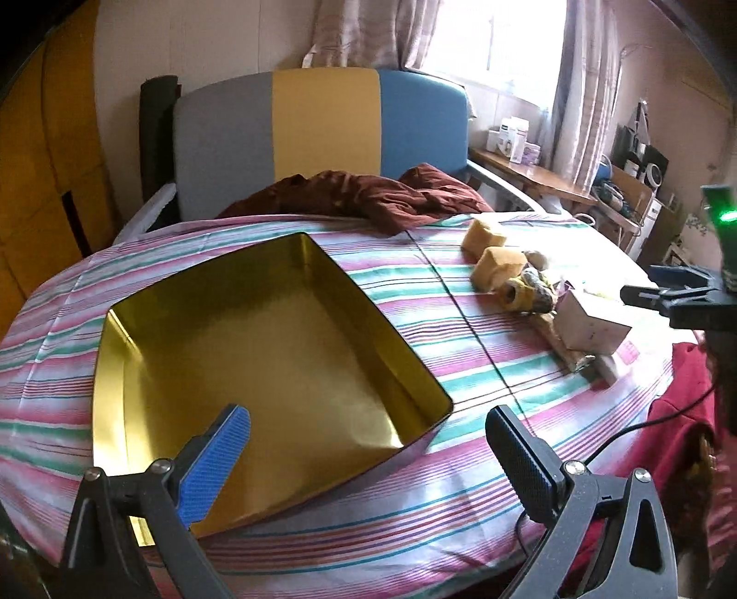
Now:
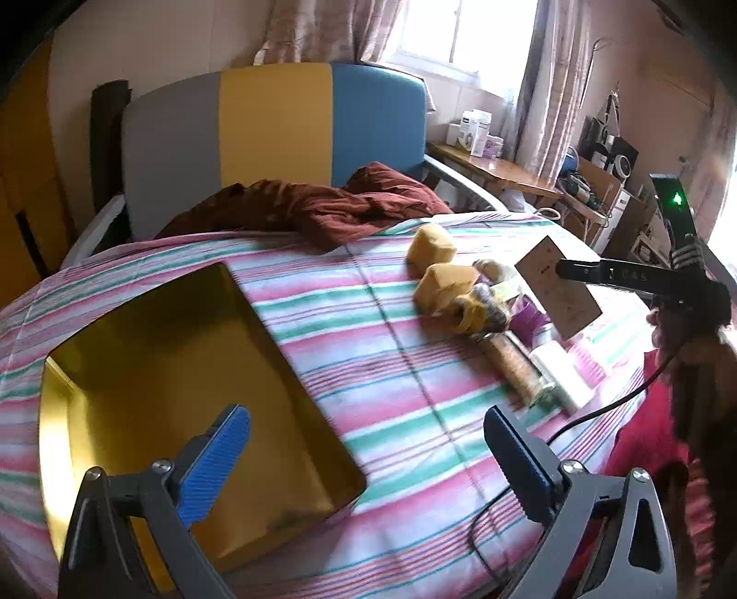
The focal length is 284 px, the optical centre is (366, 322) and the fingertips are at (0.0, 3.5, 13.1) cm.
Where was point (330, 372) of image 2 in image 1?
[406, 330]
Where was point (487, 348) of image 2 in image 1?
[536, 323]
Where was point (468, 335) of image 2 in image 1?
[519, 312]
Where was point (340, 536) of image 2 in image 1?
[416, 474]
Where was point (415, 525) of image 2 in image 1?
[485, 466]
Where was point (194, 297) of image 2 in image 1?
[271, 264]
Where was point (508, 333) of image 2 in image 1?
[553, 313]
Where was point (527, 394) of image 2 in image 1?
[572, 362]
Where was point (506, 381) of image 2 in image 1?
[553, 351]
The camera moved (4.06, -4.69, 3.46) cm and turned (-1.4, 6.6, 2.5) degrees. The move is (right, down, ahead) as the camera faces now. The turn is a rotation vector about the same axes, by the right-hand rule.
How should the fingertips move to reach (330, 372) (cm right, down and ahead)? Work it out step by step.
Match in image 1: (406, 330)
Lens distortion: small
With the camera's turn undone = (406, 330) rotated by (1.4, -6.6, -2.5) degrees = (373, 322)
Parallax in y = 322 - 372 = -50 px
Pixels from centre = 322 - 322 = 0 px
Depth = (focal length * move down - pixels from centre * move ahead) / parallax = (284 * (-4.69) - 0 * 3.46) / (-50) = (-1331.96 - 0) / (-50) = -1331.96 / (-50) = 26.6 cm
Right of the camera = (x - centre x) * depth / focal length = (330 - 366) * 26.6 / 284 = -3.4 cm
Down from the camera = (y - centre y) * depth / focal length = (372 - 322) * 26.6 / 284 = 4.7 cm
From the fingertips = (right, down, depth) - fingertips = (-3.4, 4.7, 26.6) - (0.0, 3.5, 13.1) = (-3.4, 1.2, 13.5) cm
Between the fingers? no
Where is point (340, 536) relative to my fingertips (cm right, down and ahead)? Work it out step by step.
Match in image 1: (416, 474)
Lens distortion: too large to triangulate
Depth by eye ≈ 16.7 cm
Right of the camera ≈ -1.9 cm
Down from the camera ≈ 16.0 cm
From the fingertips = (right, down, depth) - fingertips = (-1.9, 16.0, 16.7) - (0.0, 3.5, 13.1) = (-1.9, 12.5, 3.6) cm
Between the fingers? no
